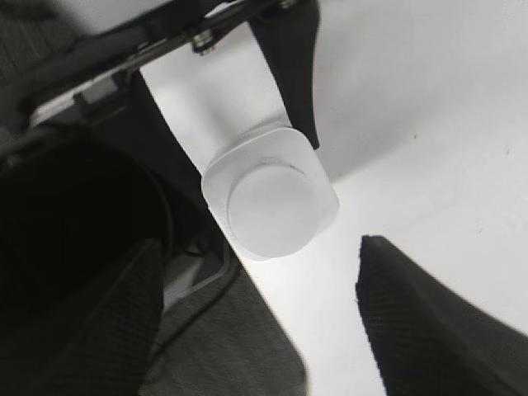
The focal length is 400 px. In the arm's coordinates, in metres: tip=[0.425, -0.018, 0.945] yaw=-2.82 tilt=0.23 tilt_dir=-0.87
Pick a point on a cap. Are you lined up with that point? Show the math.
Cap: pixel (272, 205)
Spot straight below the gripper: (270, 219)
Offset right in the picture: about 0.001 m
Offset up in the picture: about 0.006 m
Picture right, in the arm's axes = (cos(yaw), sin(yaw)) = (cos(-2.82), sin(-2.82)) = (-0.949, -0.316)
Picture up, in the arm's axes = (-sin(yaw), cos(yaw)) = (0.316, -0.949)
Move = offset right * picture right + offset up * picture up = 0.001 * (-0.949, -0.316) + 0.006 * (0.316, -0.949) = (0.001, -0.006) m
New position = tip + move = (0.425, -0.018) + (0.001, -0.006) = (0.426, -0.024) m
Distance to move = sqrt(0.001^2 + (-0.006)^2) = 0.006 m
Lined up (within 0.02 m)? 0.006 < 0.02, so yes
